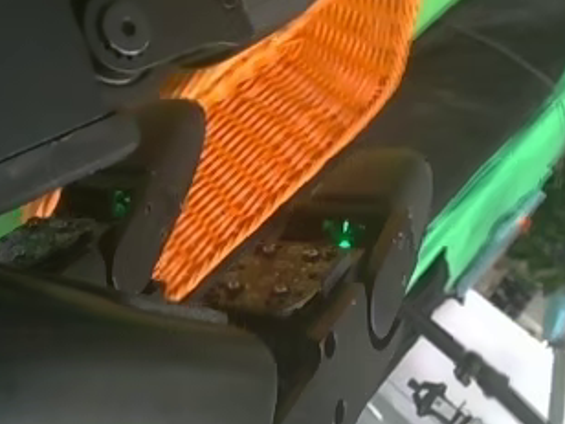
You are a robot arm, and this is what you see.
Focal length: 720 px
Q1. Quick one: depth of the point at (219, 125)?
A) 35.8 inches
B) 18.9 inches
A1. B

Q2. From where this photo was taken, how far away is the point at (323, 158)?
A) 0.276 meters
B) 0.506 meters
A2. B

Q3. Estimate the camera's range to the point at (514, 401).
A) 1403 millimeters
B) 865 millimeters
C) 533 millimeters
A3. B

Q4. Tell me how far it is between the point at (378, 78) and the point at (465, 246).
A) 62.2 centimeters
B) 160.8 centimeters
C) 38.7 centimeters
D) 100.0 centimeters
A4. D

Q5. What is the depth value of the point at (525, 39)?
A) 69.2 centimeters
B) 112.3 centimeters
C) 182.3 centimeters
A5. B

